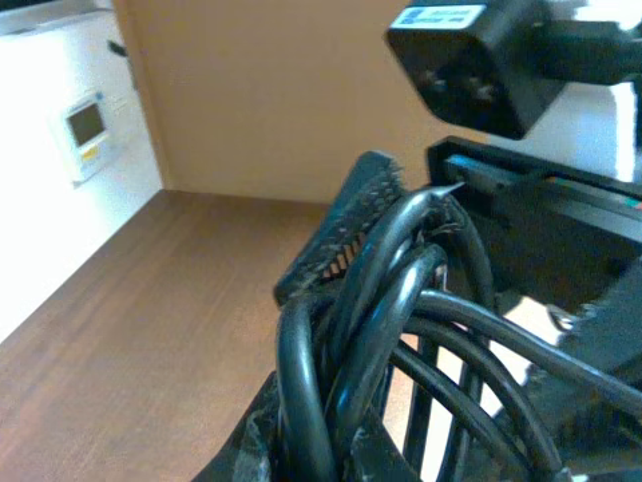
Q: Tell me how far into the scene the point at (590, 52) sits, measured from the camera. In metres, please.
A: 0.109 metres, roughly.
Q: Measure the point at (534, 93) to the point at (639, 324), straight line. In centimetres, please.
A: Looks like 6.5 centimetres.
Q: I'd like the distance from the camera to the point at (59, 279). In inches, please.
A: That's 28.8 inches.
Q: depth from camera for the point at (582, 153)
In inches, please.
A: Maybe 5.6 inches.
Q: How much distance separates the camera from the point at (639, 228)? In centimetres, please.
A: Its depth is about 11.7 centimetres.
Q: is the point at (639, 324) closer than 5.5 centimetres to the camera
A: no
